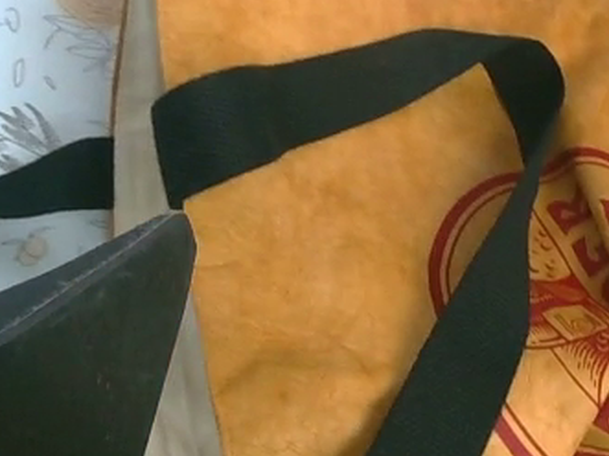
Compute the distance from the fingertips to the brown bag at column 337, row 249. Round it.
Roughly 12 cm.
